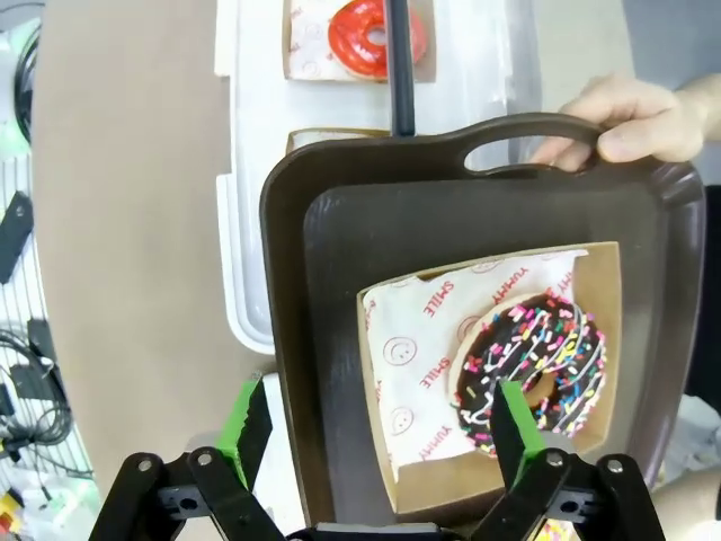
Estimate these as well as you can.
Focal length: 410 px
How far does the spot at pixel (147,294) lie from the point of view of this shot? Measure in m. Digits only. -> 0.400
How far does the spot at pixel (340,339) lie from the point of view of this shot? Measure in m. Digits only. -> 0.213
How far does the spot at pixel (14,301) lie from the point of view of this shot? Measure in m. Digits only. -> 0.508
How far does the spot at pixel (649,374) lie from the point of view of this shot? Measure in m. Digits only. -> 0.258
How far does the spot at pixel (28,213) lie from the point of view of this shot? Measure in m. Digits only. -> 0.475
